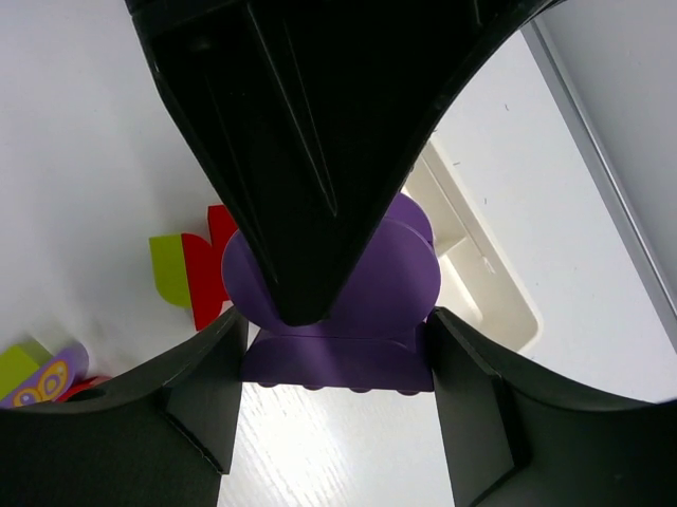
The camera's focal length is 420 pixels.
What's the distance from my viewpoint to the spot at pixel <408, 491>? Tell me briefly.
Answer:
About 0.32 m from the camera.
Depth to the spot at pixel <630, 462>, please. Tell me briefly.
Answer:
Approximately 0.05 m.
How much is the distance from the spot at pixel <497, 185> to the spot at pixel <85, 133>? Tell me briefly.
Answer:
Close to 0.34 m.
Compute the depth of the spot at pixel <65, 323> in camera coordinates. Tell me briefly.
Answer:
0.26 m, roughly.
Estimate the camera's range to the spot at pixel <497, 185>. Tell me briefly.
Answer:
Around 0.39 m.
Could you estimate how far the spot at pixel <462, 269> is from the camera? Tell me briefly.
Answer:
It's 0.35 m away.
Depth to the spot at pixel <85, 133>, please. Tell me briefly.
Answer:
Roughly 0.28 m.
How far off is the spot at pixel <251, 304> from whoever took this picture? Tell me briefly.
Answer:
Somewhere near 0.12 m.
